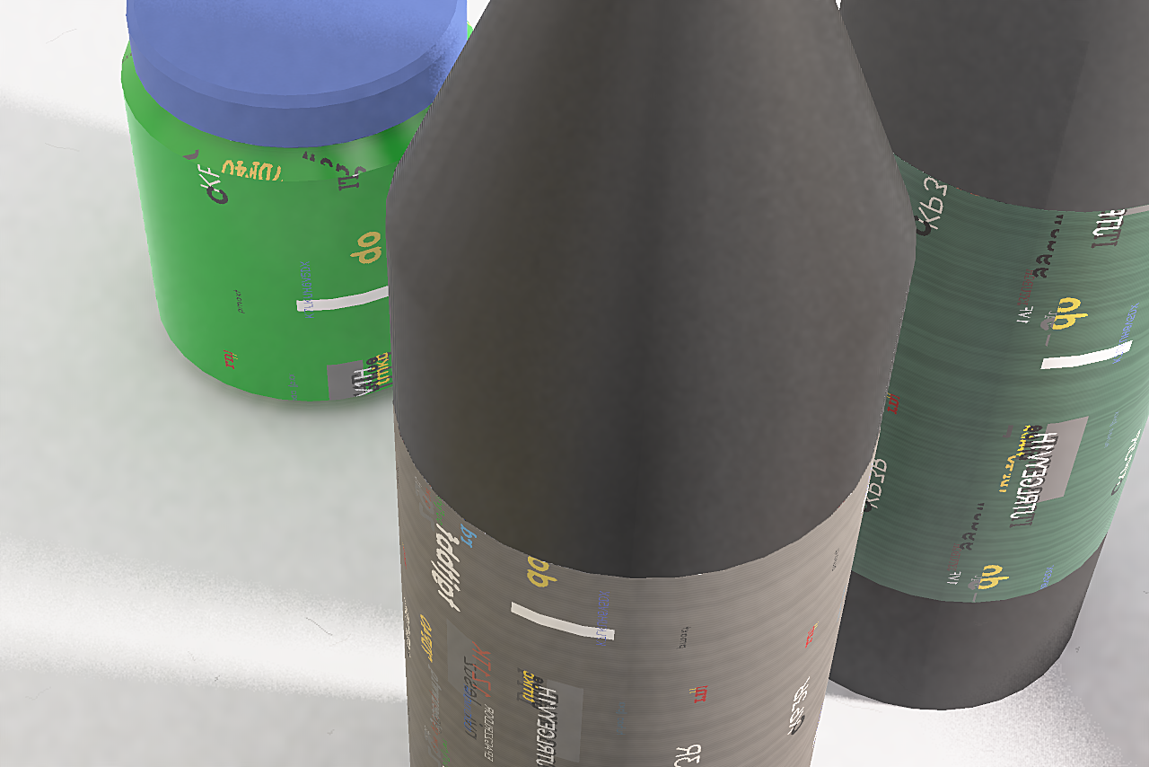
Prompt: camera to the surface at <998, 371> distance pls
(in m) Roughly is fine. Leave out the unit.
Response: 0.38

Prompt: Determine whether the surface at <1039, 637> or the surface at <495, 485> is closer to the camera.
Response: surface at <495, 485>

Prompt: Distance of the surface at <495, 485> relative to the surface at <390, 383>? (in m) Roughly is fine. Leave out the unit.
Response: 0.23

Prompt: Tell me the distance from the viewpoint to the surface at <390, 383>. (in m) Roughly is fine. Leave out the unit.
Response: 0.52

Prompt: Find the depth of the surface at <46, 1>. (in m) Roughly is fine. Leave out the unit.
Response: 0.63

